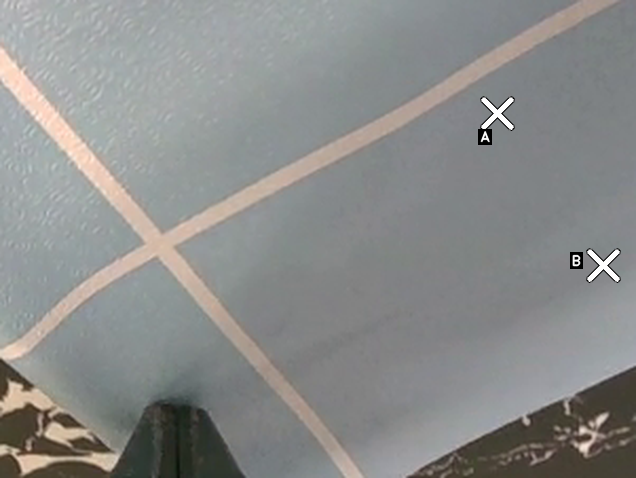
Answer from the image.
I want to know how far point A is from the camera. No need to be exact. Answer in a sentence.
The photo places point A at a depth of 5 inches.
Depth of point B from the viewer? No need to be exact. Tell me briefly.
Point B lies at roughly 6 inches from the camera.
